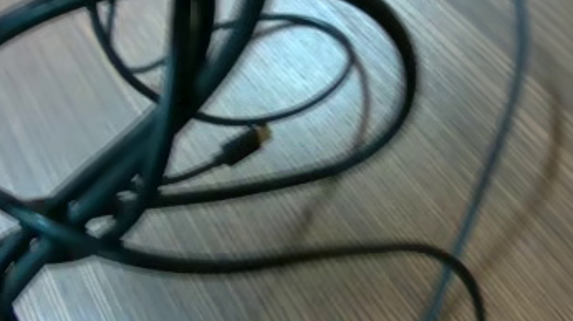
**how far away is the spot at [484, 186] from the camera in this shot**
21.4 cm

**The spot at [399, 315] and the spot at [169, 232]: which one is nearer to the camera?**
the spot at [399, 315]

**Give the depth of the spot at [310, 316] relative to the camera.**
21.9 cm

